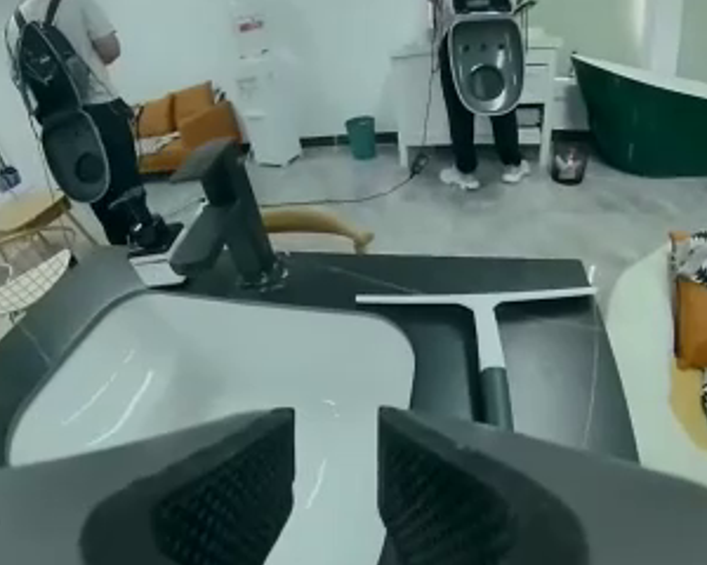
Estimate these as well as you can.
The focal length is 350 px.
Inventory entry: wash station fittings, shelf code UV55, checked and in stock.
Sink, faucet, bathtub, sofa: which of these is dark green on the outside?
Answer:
Bathtub
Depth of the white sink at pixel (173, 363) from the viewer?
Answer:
Approximately 45.4 cm.
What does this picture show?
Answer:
A gripper is held over a white sink set in a black counter with a squeegee on it, while two people stand in the room behind.
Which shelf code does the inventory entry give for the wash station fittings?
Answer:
Shelf code UV55
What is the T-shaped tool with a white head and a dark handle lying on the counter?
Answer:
It is a squeegee.
